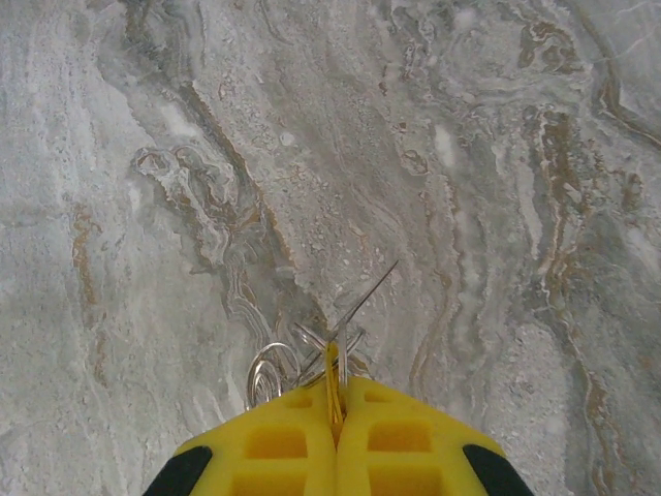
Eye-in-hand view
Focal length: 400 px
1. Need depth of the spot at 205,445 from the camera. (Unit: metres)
0.06 m
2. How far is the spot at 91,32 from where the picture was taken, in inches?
12 in
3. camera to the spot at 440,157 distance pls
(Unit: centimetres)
29 cm
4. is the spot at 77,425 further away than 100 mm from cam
yes
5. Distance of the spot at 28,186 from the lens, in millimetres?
283 mm
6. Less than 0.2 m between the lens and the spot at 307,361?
no
